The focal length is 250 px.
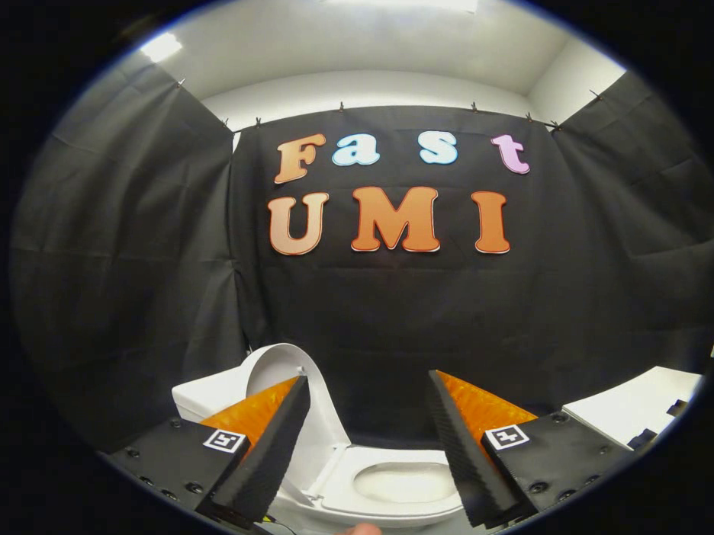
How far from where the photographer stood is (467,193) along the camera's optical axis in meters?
1.032

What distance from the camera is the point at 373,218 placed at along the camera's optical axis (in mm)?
1081

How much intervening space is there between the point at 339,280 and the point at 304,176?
2.192ft

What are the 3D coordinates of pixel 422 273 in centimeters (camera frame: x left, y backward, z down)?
(-27.0, -101.1, 3.0)

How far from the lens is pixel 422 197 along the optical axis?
41.51 inches

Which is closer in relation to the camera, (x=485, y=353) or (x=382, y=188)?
(x=485, y=353)

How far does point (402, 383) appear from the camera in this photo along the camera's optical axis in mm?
972

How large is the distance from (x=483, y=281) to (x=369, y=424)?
3.114ft

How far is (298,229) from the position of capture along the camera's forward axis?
117.0 centimetres

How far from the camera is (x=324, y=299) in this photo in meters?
1.099

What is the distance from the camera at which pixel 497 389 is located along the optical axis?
2.828 feet

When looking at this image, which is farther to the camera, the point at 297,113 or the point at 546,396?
the point at 297,113

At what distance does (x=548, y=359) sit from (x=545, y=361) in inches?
0.80

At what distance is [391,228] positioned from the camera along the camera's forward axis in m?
1.056

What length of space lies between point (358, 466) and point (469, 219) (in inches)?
43.98

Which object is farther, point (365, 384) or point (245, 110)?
point (245, 110)

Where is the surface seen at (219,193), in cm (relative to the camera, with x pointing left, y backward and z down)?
(83.2, -128.5, -52.1)
